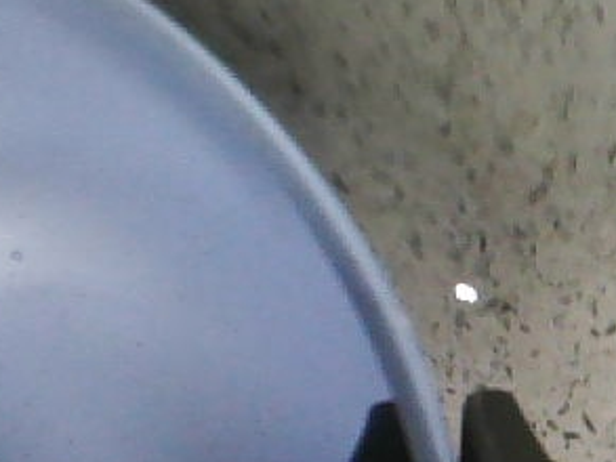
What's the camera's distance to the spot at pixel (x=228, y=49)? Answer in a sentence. The camera is 19.7 cm from the spot at pixel (x=228, y=49).
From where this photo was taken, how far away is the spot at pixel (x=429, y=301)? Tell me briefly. Estimated at 18.9 cm.
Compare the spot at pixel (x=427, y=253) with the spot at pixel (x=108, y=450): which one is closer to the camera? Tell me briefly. The spot at pixel (x=108, y=450), by the look of it.
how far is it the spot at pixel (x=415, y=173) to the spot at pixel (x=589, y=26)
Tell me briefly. Looks like 4.2 cm.
